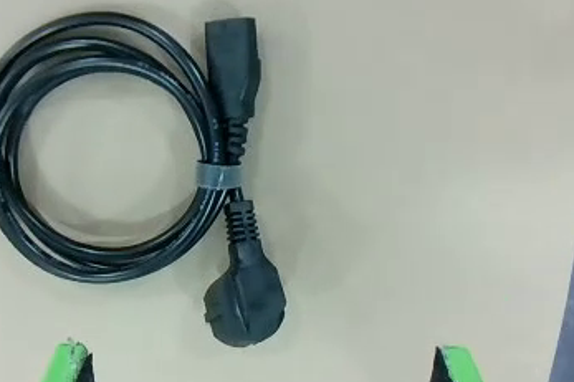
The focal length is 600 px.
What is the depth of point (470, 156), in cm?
29.0
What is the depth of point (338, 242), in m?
0.302
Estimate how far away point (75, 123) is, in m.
0.281
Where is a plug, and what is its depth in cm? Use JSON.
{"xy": [245, 301], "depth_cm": 26.4}
